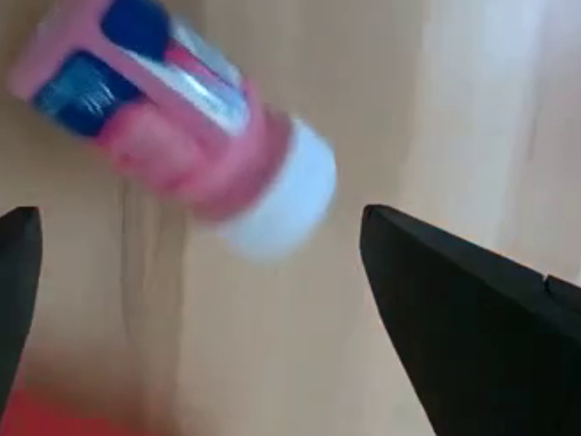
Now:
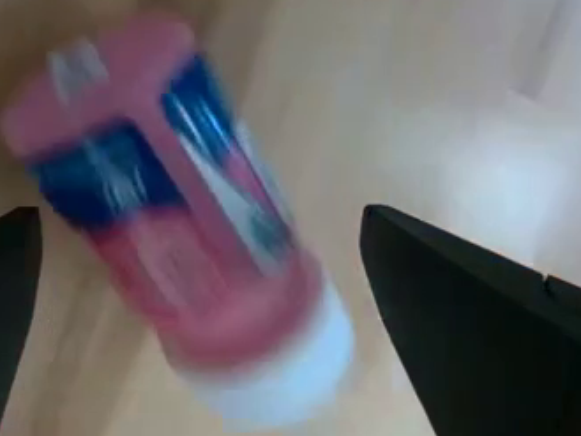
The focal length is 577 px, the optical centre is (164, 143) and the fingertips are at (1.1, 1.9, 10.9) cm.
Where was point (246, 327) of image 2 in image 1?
[235, 176]
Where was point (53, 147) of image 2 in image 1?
[42, 85]
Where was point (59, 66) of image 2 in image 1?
[43, 30]
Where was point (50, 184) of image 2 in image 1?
[51, 113]
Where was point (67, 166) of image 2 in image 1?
[55, 95]
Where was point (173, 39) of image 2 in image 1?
out of view
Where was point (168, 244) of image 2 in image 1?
[147, 130]
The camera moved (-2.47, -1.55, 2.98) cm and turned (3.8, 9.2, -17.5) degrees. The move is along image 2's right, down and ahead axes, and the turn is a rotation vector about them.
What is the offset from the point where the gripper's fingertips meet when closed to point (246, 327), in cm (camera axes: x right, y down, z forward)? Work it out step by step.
Same point in image 1: (235, 176)
Lens distortion: small
Without the rotation = (235, 176) rotated by (-3.8, -9.2, 17.5) degrees = (125, 220)
Parallax in x = 125 - 246 = -121 px
Pixels from centre = 125 - 164 = -39 px
Depth = (focal length · move right - pixels from centre · move ahead) / parallax = (577 · (-2.47) - (-39) · 2.98) / (-121) = (-1425.19 - (-116.22)) / (-121) = -1308.97 / (-121) = 10.8 cm
Right of the camera = (x - centre x) · depth / focal length = (246 - 164) · 10.8 / 577 = 1.5 cm
Down from the camera = (y - centre y) · depth / focal length = (327 - 143) · 10.8 / 577 = 3.4 cm
Offset = (right, down, depth) - fingertips = (1.5, 3.4, 10.8) - (1.1, 1.9, 10.9) = (0.4, 1.5, -0.1) cm
Would closing now pinch that exact spot? maybe
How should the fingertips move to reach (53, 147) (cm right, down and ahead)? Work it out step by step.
Same point in image 1: (42, 85)
Lens distortion: small
Without the rotation = (42, 85) rotated by (-3.8, -9.2, 17.5) degrees = (-38, 71)
Parallax in x = -38 - 53 = -91 px
Pixels from centre = -38 - 164 = -202 px
Depth = (focal length · move right - pixels from centre · move ahead) / parallax = (577 · (-2.47) - (-202) · 2.98) / (-91) = (-1425.19 - (-601.96)) / (-91) = -823.23 / (-91) = 9.0 cm
Right of the camera = (x - centre x) · depth / focal length = (53 - 164) · 9.0 / 577 = -1.7 cm
Down from the camera = (y - centre y) · depth / focal length = (147 - 143) · 9.0 / 577 = 0.1 cm
Offset = (right, down, depth) - fingertips = (-1.7, 0.1, 9.0) - (1.1, 1.9, 10.9) = (-2.8, -1.8, -1.9) cm
Would closing now pinch that exact spot? no
